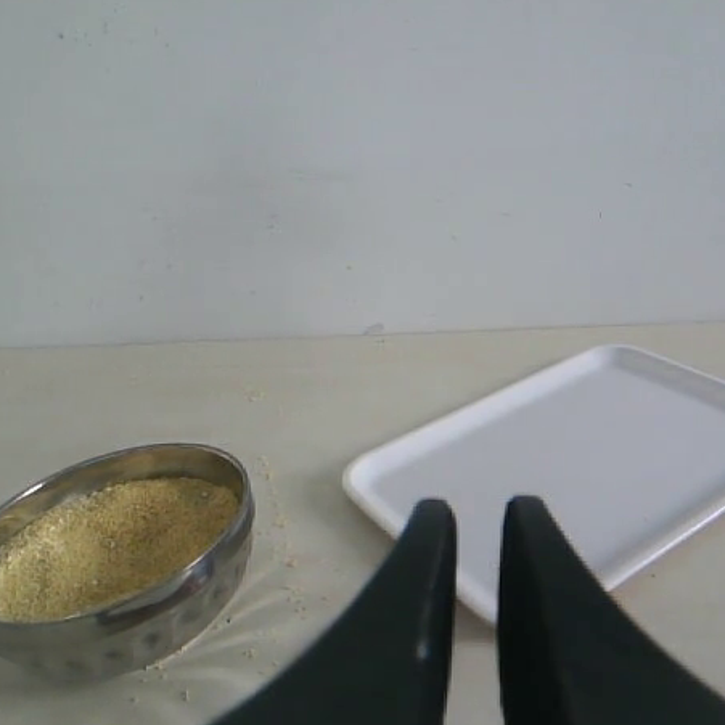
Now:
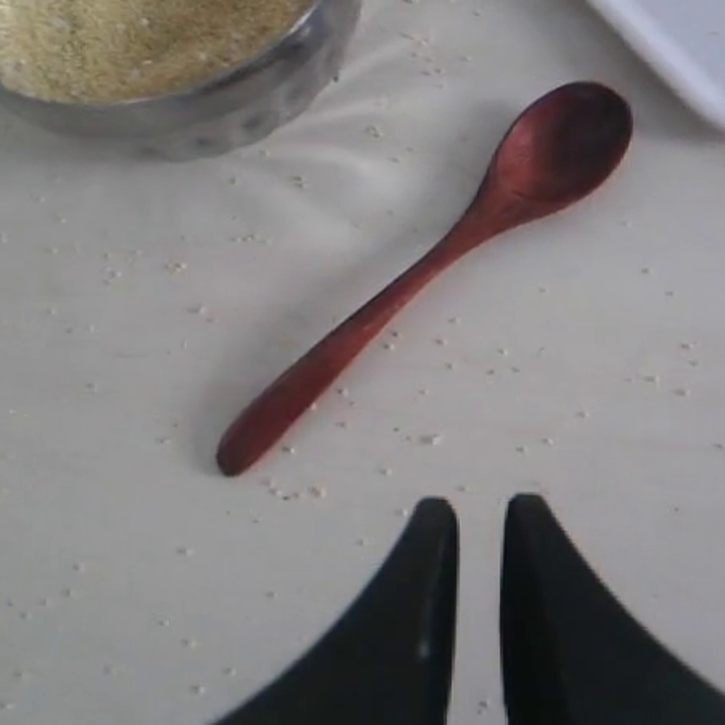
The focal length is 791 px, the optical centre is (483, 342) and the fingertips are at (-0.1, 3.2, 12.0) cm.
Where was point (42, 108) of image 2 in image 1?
out of view
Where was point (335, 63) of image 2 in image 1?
[222, 600]
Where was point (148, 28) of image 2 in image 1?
[96, 586]
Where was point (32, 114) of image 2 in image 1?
out of view
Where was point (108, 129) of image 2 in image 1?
[45, 640]
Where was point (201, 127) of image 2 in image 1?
[111, 639]
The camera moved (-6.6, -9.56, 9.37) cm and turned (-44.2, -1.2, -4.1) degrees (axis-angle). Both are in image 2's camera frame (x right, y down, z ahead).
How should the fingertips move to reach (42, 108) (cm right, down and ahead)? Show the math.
Same point in image 1: out of view, so can't triangulate
Depth ≈ 23.8 cm
Right of the camera ≈ -13.1 cm
Down from the camera ≈ -7.0 cm
From the fingertips = (right, down, depth) − fingertips = (-13.1, -7.0, 23.8) − (-0.1, 3.2, 12.0) = (-13.0, -10.2, 11.8) cm
Between the fingers? no
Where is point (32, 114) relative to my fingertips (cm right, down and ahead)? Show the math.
Same point in image 1: out of view, so can't triangulate
Depth ≈ 24.4 cm
Right of the camera ≈ -13.7 cm
Down from the camera ≈ -6.9 cm
From the fingertips = (right, down, depth) − fingertips = (-13.7, -6.9, 24.4) − (-0.1, 3.2, 12.0) = (-13.6, -10.1, 12.4) cm
Between the fingers? no
